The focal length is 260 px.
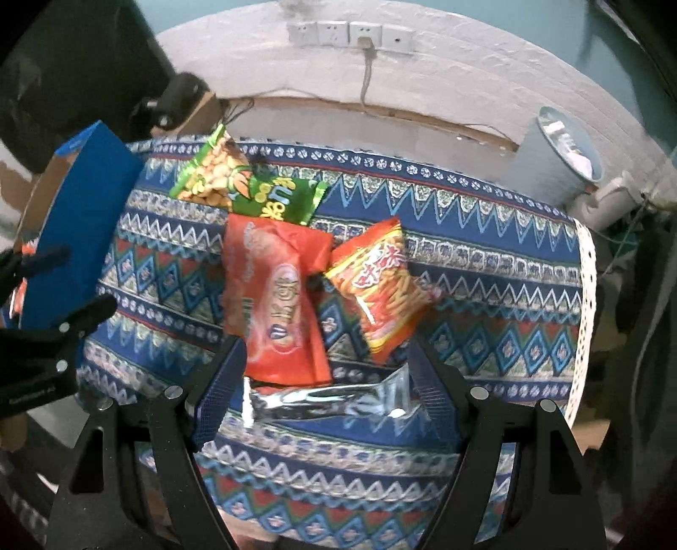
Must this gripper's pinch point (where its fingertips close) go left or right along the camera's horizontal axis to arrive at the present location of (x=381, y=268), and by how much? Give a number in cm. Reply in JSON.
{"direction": "right", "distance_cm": 4.1}

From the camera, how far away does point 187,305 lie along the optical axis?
9.68 inches

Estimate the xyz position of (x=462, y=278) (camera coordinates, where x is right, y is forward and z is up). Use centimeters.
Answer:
(12.9, 22.7, -0.4)

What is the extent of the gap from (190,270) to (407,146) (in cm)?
69.7

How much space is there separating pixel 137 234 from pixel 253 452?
278 millimetres

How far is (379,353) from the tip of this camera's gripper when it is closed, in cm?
8.7

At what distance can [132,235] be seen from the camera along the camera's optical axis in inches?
10.08

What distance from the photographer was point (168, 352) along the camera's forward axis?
9.15 inches

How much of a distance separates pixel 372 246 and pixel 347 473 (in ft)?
0.678

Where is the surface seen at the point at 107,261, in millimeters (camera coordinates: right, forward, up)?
(-278, 243, 16)

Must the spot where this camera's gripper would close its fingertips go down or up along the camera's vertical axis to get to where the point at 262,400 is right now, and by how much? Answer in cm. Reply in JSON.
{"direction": "down", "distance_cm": 7.0}

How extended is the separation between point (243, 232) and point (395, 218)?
0.429 feet

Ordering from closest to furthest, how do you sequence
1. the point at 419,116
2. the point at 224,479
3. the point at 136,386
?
the point at 224,479
the point at 136,386
the point at 419,116

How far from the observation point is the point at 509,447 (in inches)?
6.97

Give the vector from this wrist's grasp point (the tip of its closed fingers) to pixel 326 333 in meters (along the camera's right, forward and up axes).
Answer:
(-0.003, 0.106, -0.017)

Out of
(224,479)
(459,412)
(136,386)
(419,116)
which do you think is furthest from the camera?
(419,116)

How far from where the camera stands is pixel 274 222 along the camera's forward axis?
0.216m

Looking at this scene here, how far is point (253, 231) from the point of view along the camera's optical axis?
8.30 inches

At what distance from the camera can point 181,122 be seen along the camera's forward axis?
26.58 inches

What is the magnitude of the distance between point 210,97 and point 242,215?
850mm

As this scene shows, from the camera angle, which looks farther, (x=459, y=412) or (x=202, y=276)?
(x=202, y=276)

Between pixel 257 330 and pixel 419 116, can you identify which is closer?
pixel 257 330

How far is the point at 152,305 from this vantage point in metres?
0.244

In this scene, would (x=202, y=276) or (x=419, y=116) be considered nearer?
(x=202, y=276)

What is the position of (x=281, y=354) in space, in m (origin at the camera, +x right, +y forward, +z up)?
(-0.037, 0.203, -0.065)

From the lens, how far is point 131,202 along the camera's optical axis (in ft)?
0.861

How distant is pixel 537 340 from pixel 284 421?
26.2 centimetres
